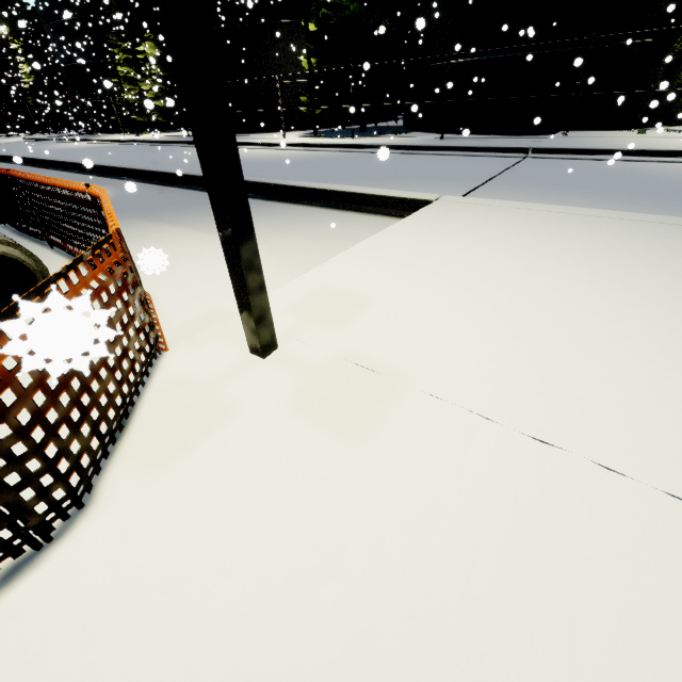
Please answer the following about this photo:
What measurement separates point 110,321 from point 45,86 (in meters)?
57.2

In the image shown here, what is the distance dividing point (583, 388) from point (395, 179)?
8.89 m

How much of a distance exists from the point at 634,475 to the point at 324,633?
175cm

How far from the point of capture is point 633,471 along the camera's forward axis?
1.84 meters

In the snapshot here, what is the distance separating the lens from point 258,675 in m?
1.26

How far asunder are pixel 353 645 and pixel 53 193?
585 centimetres

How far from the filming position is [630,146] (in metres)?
6.86

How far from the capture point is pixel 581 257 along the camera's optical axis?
4.11 metres

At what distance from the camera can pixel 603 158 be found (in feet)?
33.8

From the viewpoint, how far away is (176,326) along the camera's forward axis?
3.59 meters

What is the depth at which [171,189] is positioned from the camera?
1153cm

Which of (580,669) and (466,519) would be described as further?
(466,519)

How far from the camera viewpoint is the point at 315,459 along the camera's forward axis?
2.01 meters

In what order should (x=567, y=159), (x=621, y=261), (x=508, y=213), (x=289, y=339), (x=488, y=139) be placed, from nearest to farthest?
(x=289, y=339) → (x=621, y=261) → (x=508, y=213) → (x=567, y=159) → (x=488, y=139)

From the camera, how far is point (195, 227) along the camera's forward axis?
7414 millimetres

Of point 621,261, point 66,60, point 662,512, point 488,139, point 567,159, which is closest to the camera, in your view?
point 662,512

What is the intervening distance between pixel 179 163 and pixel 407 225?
14126 millimetres

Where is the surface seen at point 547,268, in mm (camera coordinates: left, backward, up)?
(-2366, -3912, 837)

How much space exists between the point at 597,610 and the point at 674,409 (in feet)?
4.85

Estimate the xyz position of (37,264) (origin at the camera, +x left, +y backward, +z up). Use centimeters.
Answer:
(353, -397, 89)

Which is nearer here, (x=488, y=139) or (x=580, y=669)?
(x=580, y=669)

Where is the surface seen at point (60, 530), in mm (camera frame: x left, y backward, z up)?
(1440, -1749, -970)
